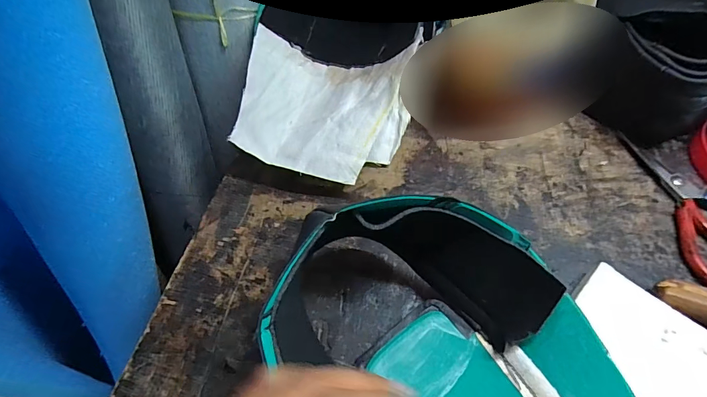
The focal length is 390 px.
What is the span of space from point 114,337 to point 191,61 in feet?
1.047

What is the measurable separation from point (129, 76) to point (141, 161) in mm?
103

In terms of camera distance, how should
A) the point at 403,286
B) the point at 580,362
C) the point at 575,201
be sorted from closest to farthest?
the point at 580,362
the point at 403,286
the point at 575,201

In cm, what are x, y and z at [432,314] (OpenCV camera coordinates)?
(5.7, 8.4, 28.0)

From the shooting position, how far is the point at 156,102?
43.1 cm

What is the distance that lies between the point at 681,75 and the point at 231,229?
413 mm

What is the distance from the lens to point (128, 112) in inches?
16.63

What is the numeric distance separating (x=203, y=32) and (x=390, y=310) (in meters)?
0.358

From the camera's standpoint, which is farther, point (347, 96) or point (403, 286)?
point (347, 96)

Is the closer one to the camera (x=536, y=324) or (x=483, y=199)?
(x=536, y=324)

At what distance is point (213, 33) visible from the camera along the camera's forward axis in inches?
16.89

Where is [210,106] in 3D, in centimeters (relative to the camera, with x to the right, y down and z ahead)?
(-18.3, -11.7, 49.5)

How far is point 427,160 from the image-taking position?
400 millimetres

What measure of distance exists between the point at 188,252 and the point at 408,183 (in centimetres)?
21.5

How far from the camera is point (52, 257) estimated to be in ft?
1.286

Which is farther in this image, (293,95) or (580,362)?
(293,95)

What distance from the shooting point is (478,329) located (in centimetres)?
26.7

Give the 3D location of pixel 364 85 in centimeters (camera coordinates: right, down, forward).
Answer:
(1.1, -11.6, 39.6)

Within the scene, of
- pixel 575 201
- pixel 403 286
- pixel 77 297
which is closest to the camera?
pixel 403 286

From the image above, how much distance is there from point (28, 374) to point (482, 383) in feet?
1.488

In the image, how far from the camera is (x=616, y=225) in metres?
0.343

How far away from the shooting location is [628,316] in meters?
0.272

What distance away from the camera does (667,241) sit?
0.330 metres
